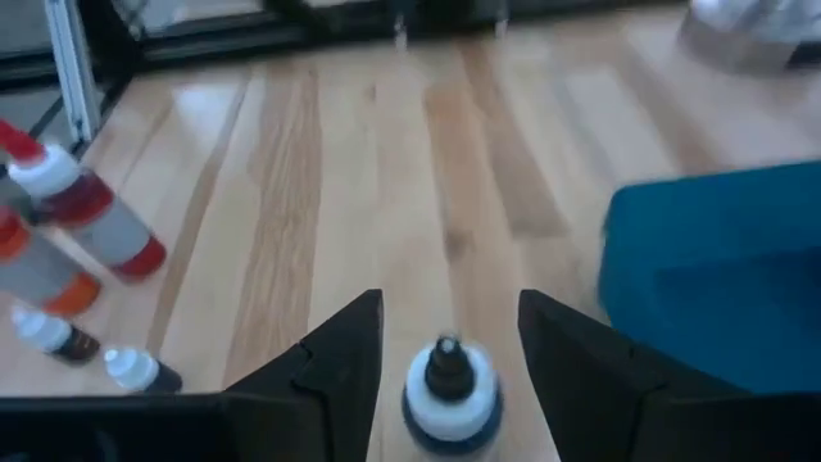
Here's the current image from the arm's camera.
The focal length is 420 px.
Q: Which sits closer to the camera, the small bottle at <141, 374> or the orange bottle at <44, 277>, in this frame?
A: The small bottle
